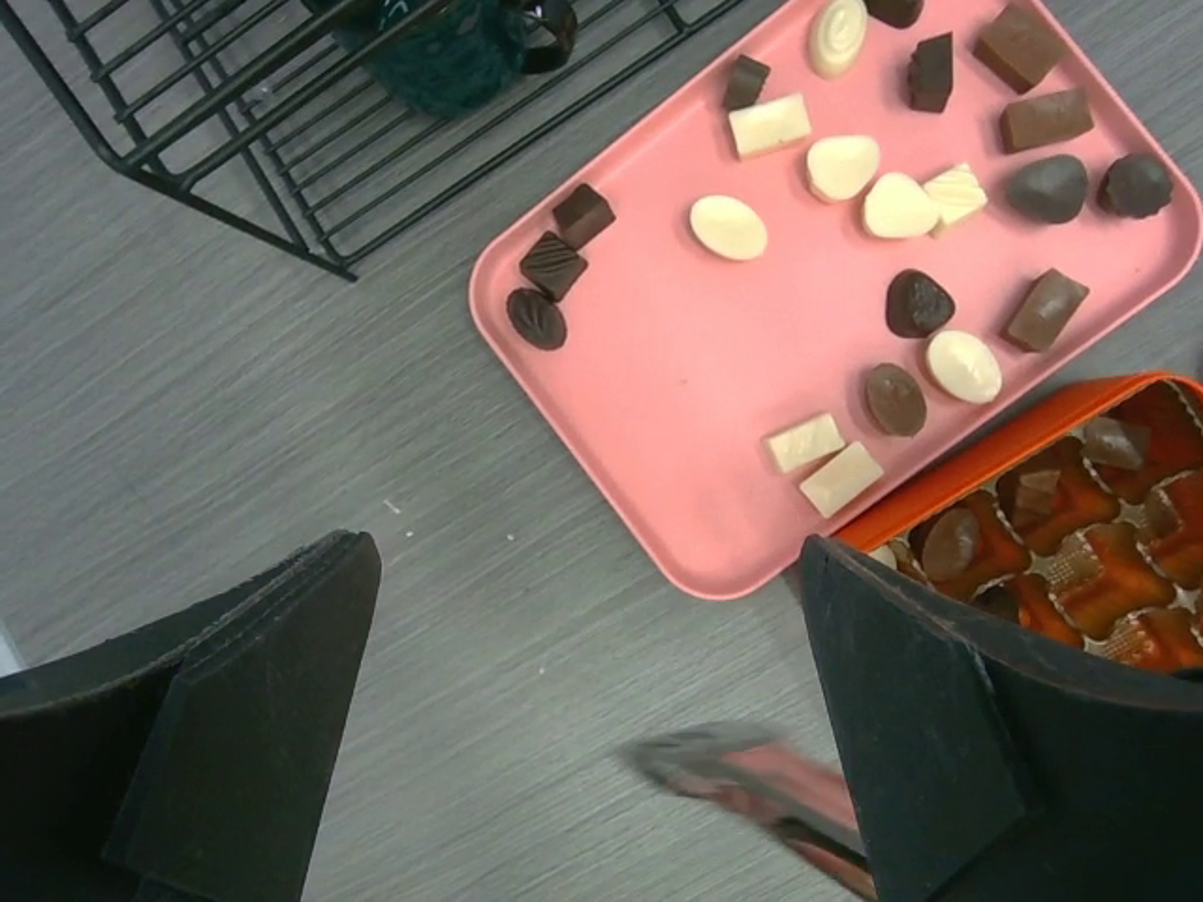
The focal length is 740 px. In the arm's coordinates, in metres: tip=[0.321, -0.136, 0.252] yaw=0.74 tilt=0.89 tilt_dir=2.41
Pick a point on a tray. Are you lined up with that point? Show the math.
Tray: pixel (696, 352)
Going straight down, the gripper lands at: (647, 494)
Error right in the image ≈ 0.025 m
Error up in the image ≈ 0.072 m
Image right, in the arm's axes = (cos(yaw), sin(yaw)) = (cos(0.74), sin(0.74)) = (0.738, 0.674)
Image up, in the arm's axes = (-sin(yaw), cos(yaw)) = (-0.674, 0.738)
Move = error right × image right + error up × image up = 0.025 × (0.738, 0.674) + 0.072 × (-0.674, 0.738) = (-0.030, 0.070) m
New position = tip + move = (0.321, -0.136) + (-0.030, 0.070) = (0.291, -0.066) m
Length of the move = √((-0.030)² + 0.070²) = 0.076 m
Lined up (within 0.02 m)? 0.076 ≥ 0.02, so no
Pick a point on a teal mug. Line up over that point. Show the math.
Teal mug: pixel (461, 51)
Going straight down, the gripper lands at: (647, 494)
Error right in the image ≈ -0.077 m
Error up in the image ≈ 0.195 m
Image right, in the arm's axes = (cos(yaw), sin(yaw)) = (cos(0.74), sin(0.74)) = (0.738, 0.674)
Image up, in the arm's axes = (-sin(yaw), cos(yaw)) = (-0.674, 0.738)
Move = error right × image right + error up × image up = -0.077 × (0.738, 0.674) + 0.195 × (-0.674, 0.738) = (-0.188, 0.092) m
New position = tip + move = (0.321, -0.136) + (-0.188, 0.092) = (0.133, -0.044) m
Length of the move = √((-0.188)² + 0.092²) = 0.209 m
Lined up to begin with (within 0.02 m)? 0.209 ≥ 0.02, so no
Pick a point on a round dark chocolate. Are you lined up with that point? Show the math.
Round dark chocolate: pixel (536, 318)
Going straight down, the gripper lands at: (647, 494)
Error right in the image ≈ -0.054 m
Error up in the image ≈ 0.087 m
Image right, in the arm's axes = (cos(yaw), sin(yaw)) = (cos(0.74), sin(0.74)) = (0.738, 0.674)
Image up, in the arm's axes = (-sin(yaw), cos(yaw)) = (-0.674, 0.738)
Move = error right × image right + error up × image up = -0.054 × (0.738, 0.674) + 0.087 × (-0.674, 0.738) = (-0.098, 0.028) m
New position = tip + move = (0.321, -0.136) + (-0.098, 0.028) = (0.223, -0.108) m
Length of the move = √((-0.098)² + 0.028²) = 0.102 m
Lined up (within 0.02 m)? 0.102 ≥ 0.02, so no
